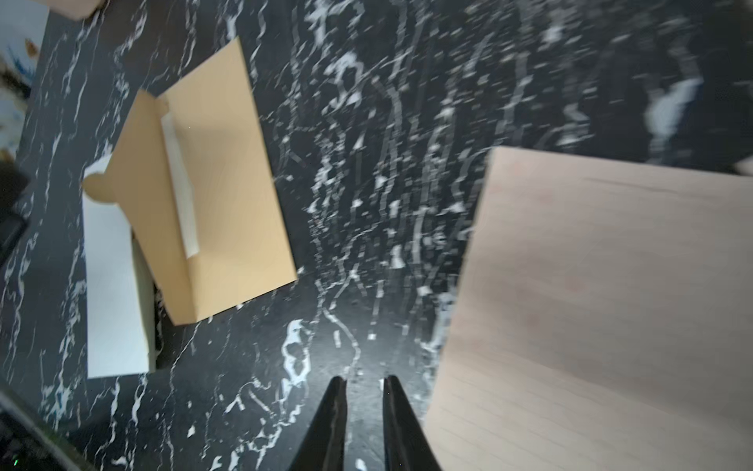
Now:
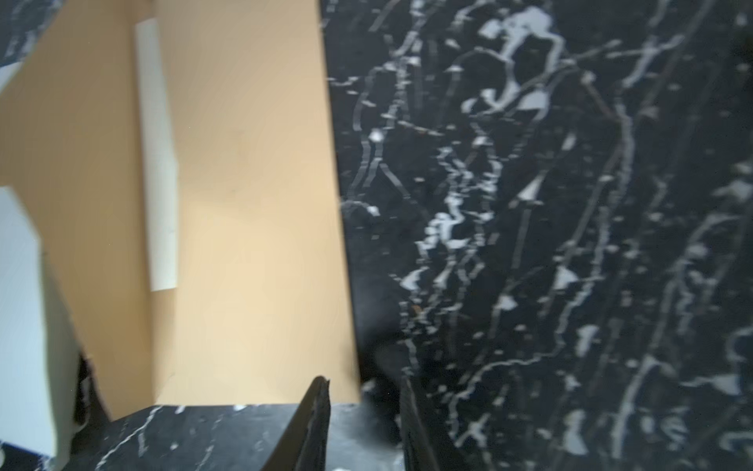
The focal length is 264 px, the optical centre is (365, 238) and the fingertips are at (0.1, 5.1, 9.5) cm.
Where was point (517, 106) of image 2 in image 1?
[346, 103]
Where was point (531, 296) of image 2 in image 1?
[367, 195]
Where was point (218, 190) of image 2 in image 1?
[213, 194]
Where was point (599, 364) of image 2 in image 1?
[402, 218]
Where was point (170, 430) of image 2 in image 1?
[206, 335]
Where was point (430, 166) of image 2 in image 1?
[312, 146]
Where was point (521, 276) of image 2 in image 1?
[361, 187]
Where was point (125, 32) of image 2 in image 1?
[156, 123]
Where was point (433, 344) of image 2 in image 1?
[327, 236]
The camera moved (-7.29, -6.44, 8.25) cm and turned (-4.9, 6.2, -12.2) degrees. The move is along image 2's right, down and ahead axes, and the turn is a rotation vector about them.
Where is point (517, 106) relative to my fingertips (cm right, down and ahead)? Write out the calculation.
Same point in image 1: (346, 103)
Lens distortion: small
Without the rotation = (346, 103) rotated by (4.9, -6.2, 12.2) degrees = (349, 68)
Disparity in x = 349 − 517 = -168 px
Pixels from centre = 349 − 365 = -16 px
Depth = (focal length × move right − pixels from centre × move ahead) / disparity = (264 × (-7.29) − (-16) × 8.25) / (-168) = (-1924.56 − (-132)) / (-168) = -1792.56 / (-168) = 10.7 cm
Right of the camera ≈ 6.2 cm
Down from the camera ≈ -5.0 cm
Offset = (right, down, depth) − fingertips = (6.2, -5.0, 10.7) − (0.1, 5.1, 9.5) = (6.1, -10.1, 1.2) cm
Between the fingers? no
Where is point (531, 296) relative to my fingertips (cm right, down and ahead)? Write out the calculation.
Same point in image 1: (367, 195)
Lens distortion: small
Without the rotation = (367, 195) rotated by (4.9, -6.2, 12.2) degrees = (350, 170)
Disparity in x = 350 − 531 = -181 px
Pixels from centre = 350 − 365 = -15 px
Depth = (focal length × move right − pixels from centre × move ahead) / disparity = (264 × (-7.29) − (-15) × 8.25) / (-181) = (-1924.56 − (-123.75)) / (-181) = -1800.81 / (-181) = 9.9 cm
Right of the camera ≈ 6.3 cm
Down from the camera ≈ 2.0 cm
Offset = (right, down, depth) − fingertips = (6.3, 2.0, 9.9) − (0.1, 5.1, 9.5) = (6.2, -3.1, 0.4) cm
Between the fingers? no
